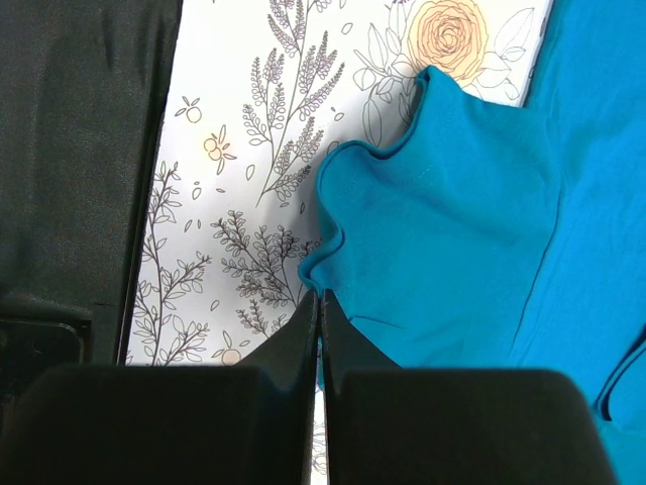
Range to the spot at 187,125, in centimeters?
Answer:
15.5 centimeters
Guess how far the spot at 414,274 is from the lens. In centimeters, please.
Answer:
19.3 centimeters
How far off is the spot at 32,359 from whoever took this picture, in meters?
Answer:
0.162 meters
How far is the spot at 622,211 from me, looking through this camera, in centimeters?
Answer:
21.8 centimeters
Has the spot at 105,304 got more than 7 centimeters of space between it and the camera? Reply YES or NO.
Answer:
YES
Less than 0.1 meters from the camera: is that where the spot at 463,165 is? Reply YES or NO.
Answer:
NO
